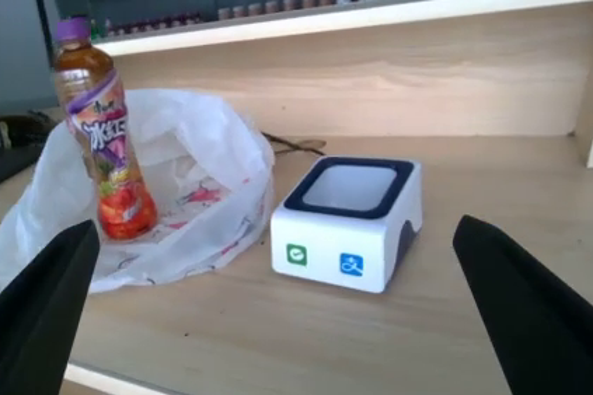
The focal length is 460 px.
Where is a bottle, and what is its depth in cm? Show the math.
Location: (104, 137)
Opposite edges: (75, 137), (126, 121)
Span in the image = sqrt((126 - 75)^2 + (137 - 121)^2) = 53 px
Actual span ≈ 5.2 cm
Depth = focal length * actual span / span in the image = 460 * 5.2 / 53 = 45.1 cm
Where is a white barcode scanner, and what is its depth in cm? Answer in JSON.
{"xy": [351, 223], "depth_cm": 34.6}
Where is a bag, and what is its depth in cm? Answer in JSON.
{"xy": [206, 230], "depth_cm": 42.8}
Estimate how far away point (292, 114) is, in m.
0.710
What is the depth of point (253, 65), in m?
0.693
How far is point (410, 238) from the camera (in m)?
0.399
